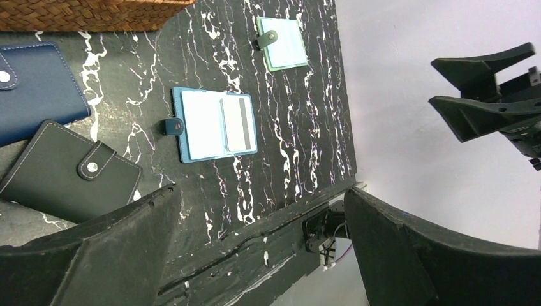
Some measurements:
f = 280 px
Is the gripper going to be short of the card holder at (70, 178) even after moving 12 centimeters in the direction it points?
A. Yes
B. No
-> B
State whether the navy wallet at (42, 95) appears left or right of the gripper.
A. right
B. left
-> B
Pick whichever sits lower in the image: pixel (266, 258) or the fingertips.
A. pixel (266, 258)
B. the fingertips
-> A
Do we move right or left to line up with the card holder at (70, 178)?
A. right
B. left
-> B
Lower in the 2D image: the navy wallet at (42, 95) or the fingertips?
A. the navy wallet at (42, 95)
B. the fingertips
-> B
